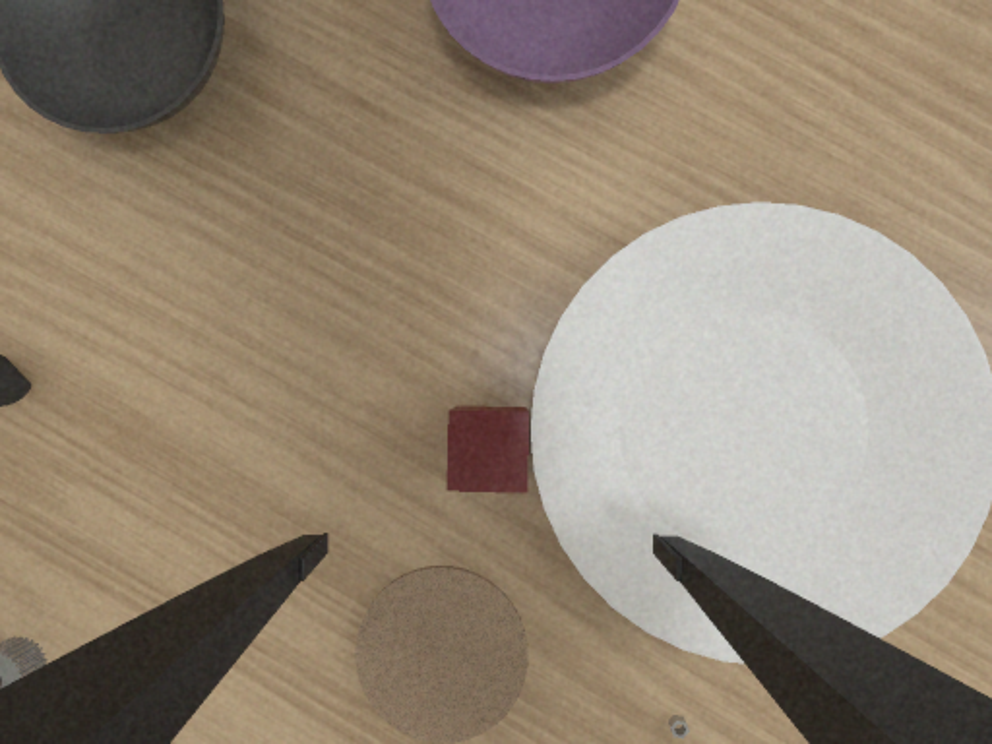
(1) Aligning with the gear seen at (18, 659). Lateral correction? Vertical correction? Give it in cm. Reply in plain English.
Solution: It needs 28cm left and 12cm down.
(2) is the plate seen at (766, 419) left of the jaws
(yes/no)
Solution: No
(3) In the end effector's frame, where vertically is the plate seen at (766, 419) compared with the gripper's line of pointing? Give it in cm. Reply in plain English.
Solution: You need 3cm up.
